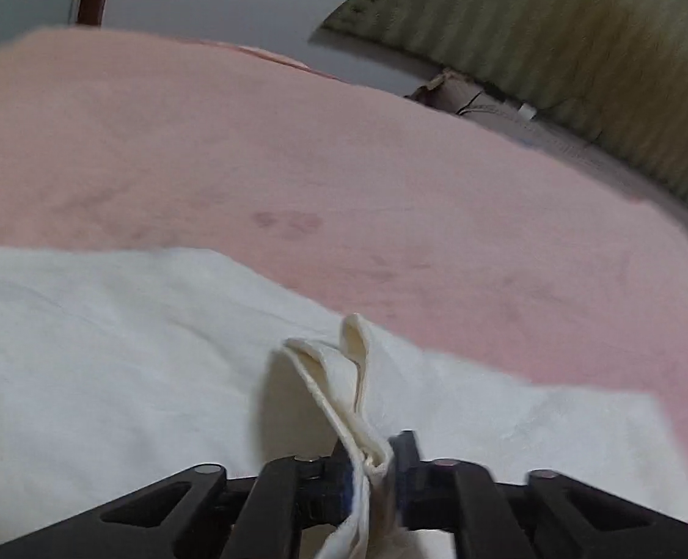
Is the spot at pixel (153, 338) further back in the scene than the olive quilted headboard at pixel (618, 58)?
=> no
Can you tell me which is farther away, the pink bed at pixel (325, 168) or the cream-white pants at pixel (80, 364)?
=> pink bed
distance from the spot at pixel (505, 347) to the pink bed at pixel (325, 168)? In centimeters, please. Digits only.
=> 18.9
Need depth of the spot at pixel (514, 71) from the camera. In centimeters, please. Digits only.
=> 125.4
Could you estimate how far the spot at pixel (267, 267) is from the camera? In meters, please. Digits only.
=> 0.229
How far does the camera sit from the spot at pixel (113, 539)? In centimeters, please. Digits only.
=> 6.1
